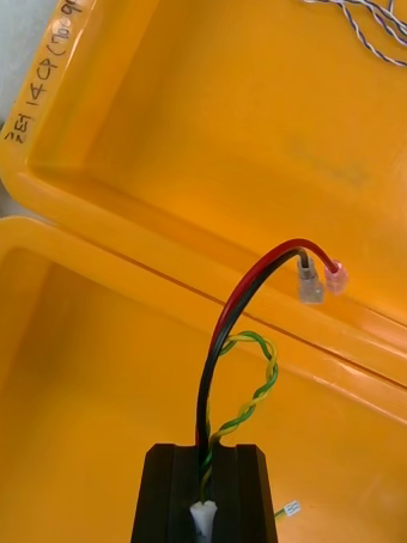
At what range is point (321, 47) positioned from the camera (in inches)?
9.88

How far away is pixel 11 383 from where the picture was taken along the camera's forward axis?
295mm

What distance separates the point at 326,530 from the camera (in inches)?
11.85

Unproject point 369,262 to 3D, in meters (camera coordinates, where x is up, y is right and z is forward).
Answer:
(0.005, 0.095, 0.270)

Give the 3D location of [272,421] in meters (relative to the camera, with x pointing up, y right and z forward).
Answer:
(-0.089, 0.041, 0.291)

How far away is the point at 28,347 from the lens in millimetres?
290

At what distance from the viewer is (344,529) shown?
300 millimetres

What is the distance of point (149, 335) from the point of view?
0.286m

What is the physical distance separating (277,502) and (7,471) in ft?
0.552

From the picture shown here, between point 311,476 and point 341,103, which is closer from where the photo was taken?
point 341,103

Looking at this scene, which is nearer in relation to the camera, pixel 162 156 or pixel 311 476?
pixel 162 156

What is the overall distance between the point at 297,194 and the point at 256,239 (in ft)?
0.114

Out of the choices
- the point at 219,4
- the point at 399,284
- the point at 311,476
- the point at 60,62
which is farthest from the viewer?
the point at 311,476

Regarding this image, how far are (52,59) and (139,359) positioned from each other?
0.173 m

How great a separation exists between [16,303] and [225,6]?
20.3cm

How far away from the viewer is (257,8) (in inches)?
9.83

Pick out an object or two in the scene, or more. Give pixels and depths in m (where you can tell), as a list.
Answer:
- red-and-yellow cable [251,336]
- yellow bin [50,421]: 0.298 m
- yellow plastic bins [111,146]: 0.267 m

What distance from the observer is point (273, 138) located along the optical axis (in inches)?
10.29
